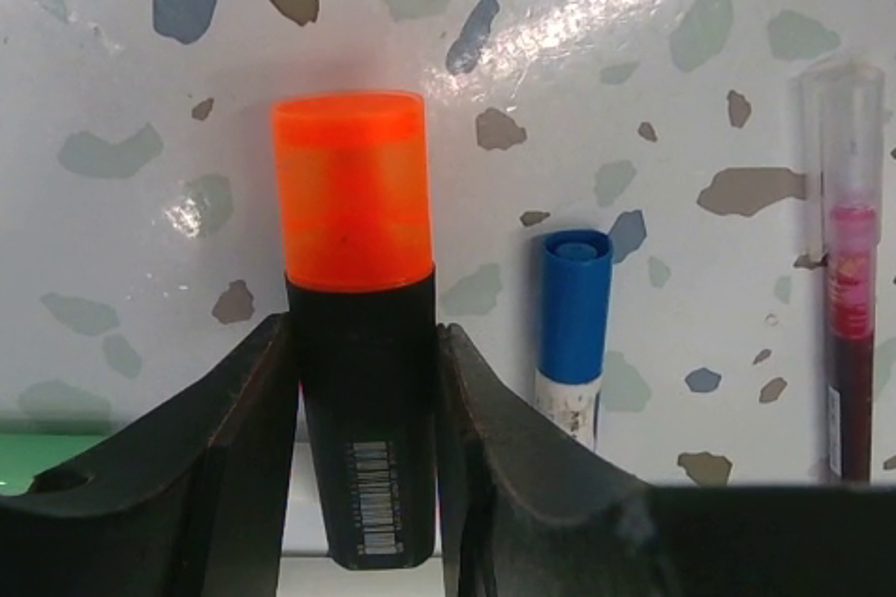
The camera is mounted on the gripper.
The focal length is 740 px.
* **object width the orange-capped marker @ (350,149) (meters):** 0.025
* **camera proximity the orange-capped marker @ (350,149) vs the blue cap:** orange-capped marker
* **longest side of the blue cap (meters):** 0.034
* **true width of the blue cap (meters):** 0.014
